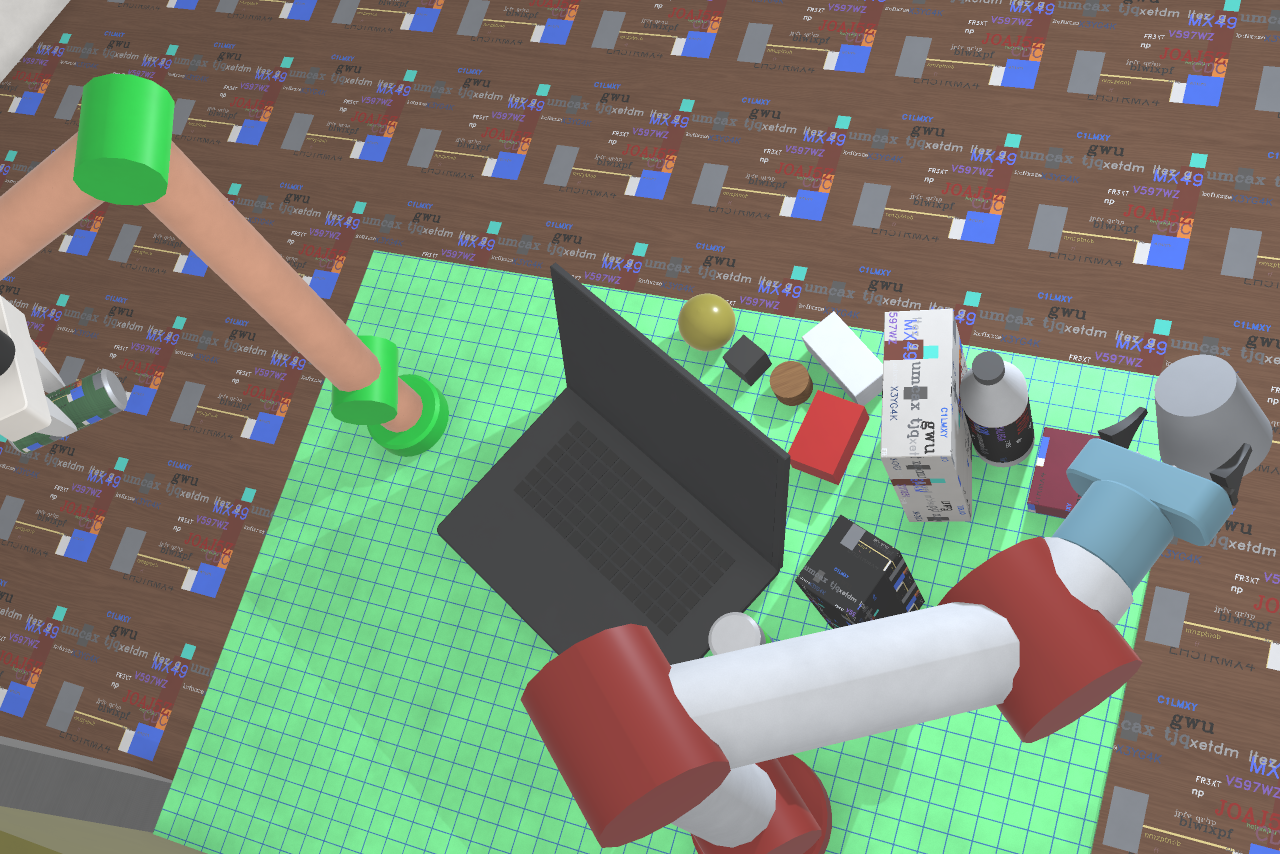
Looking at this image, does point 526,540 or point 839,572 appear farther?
point 526,540

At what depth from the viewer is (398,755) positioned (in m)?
1.66

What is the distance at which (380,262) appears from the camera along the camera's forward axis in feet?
6.27

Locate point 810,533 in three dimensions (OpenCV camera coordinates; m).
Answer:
(0.186, 0.116, 1.612)

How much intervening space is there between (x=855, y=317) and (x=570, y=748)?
162.4 centimetres

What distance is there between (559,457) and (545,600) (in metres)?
0.17

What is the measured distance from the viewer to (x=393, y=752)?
1666 mm

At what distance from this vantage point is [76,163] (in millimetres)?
1192

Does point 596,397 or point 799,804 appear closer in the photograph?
point 799,804

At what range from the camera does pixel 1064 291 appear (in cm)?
244.9

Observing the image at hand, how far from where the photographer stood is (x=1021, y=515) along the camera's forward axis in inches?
61.03

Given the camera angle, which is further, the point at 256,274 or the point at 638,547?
the point at 638,547

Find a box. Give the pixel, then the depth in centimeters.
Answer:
(926, 416), 139.6 centimeters

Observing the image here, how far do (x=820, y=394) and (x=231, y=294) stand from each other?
170.1 centimetres

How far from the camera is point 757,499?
152.4cm

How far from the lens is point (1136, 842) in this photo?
6.968 ft

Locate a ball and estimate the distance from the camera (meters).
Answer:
(706, 322), 1.669 meters

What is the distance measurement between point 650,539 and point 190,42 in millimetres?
2123

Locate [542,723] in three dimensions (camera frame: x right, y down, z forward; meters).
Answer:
(-0.070, 0.212, 1.055)
